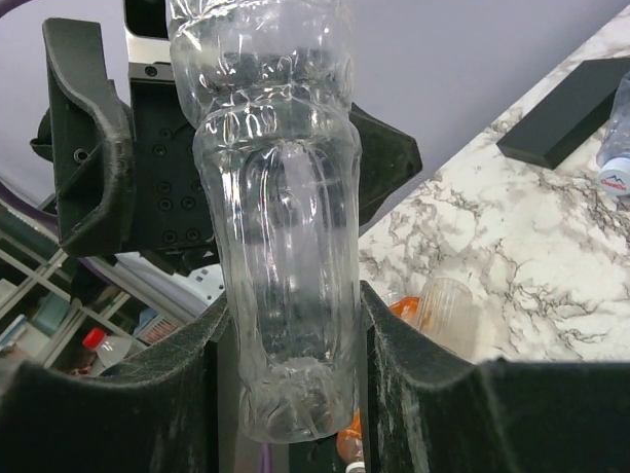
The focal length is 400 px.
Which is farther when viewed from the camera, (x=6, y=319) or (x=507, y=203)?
(x=6, y=319)

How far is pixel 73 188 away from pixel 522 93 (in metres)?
0.73

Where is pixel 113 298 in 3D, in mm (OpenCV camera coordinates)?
(-1197, 369, 2394)

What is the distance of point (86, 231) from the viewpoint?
0.13 metres

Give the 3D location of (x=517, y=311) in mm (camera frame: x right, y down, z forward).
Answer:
(195, 72, 383)

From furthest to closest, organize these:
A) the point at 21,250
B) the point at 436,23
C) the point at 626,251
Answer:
1. the point at 21,250
2. the point at 436,23
3. the point at 626,251

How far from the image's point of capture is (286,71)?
0.338 ft

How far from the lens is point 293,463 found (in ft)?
1.51

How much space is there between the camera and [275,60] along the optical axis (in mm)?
103

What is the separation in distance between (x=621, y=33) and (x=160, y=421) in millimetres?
747

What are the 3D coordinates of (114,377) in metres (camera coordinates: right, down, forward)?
(-0.032, 0.023, 0.065)

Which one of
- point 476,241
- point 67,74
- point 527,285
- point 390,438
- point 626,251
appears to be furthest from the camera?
point 476,241

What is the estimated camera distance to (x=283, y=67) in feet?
0.34

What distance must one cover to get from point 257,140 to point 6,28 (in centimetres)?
69.8

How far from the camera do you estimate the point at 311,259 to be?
104 millimetres

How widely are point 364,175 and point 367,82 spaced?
0.55 m

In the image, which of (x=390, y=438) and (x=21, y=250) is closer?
(x=390, y=438)

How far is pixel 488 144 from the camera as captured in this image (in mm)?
617

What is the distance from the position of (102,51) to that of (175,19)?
82 mm

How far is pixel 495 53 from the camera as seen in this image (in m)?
0.65

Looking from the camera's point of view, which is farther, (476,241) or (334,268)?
(476,241)

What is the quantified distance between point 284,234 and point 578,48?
2.370ft

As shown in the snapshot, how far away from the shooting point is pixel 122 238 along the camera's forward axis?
0.474 feet
